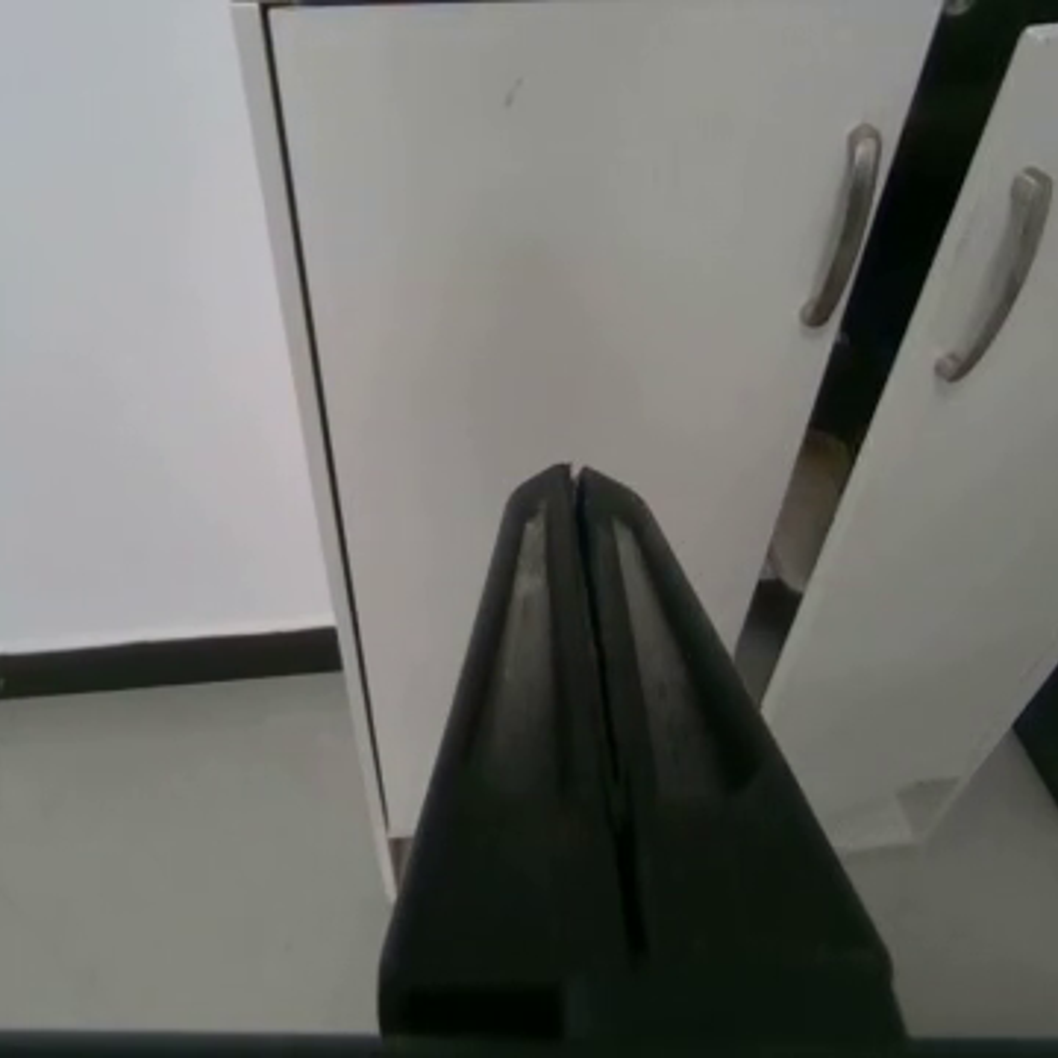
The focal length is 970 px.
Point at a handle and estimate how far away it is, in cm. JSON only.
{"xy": [1033, 189], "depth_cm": 37.0}
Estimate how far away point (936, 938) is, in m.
0.829
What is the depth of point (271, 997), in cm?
78.3
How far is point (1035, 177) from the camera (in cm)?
36.8
